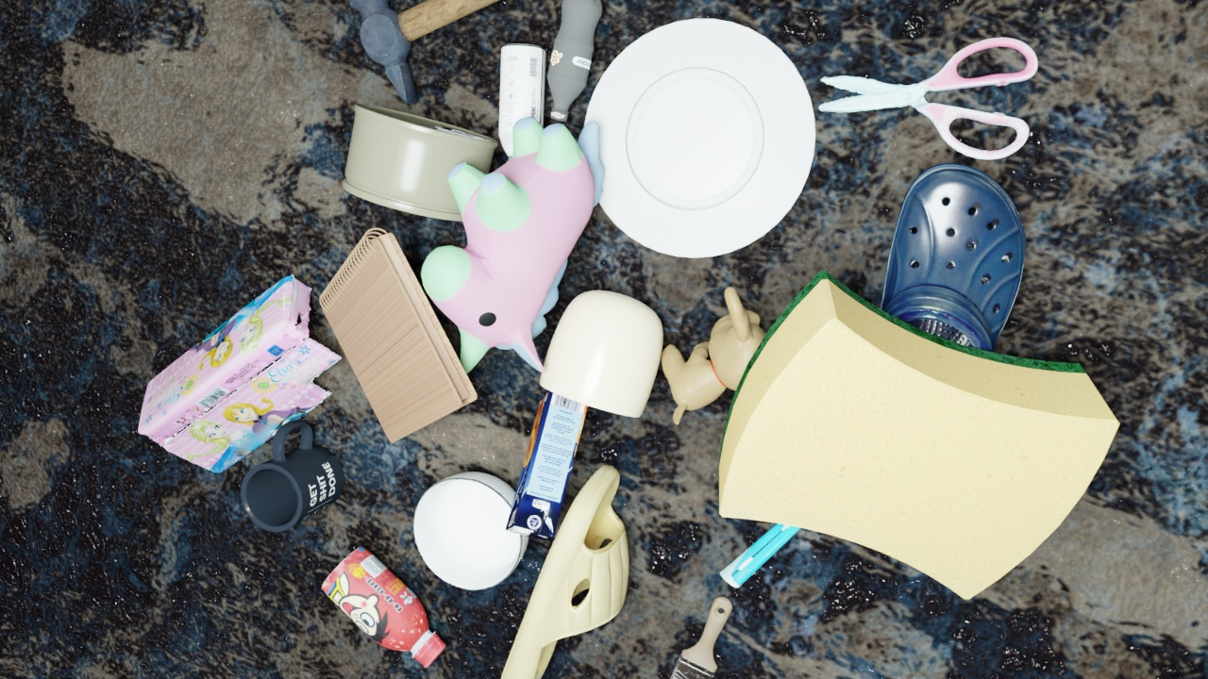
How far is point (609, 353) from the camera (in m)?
0.74
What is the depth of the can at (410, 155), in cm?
78.2
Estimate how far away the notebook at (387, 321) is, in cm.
80.4
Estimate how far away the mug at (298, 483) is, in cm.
89.6
